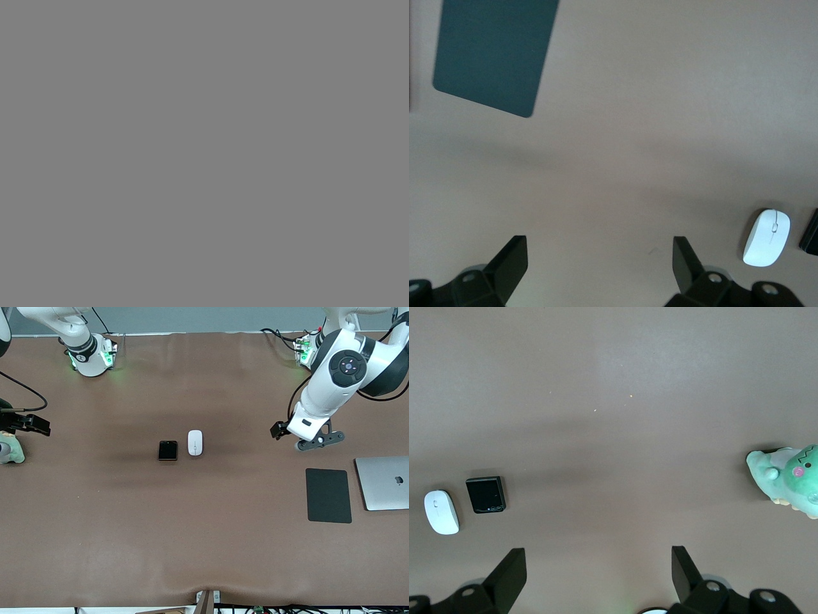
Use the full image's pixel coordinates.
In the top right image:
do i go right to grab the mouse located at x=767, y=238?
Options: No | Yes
Yes
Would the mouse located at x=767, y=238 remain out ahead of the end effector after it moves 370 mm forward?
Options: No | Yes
No
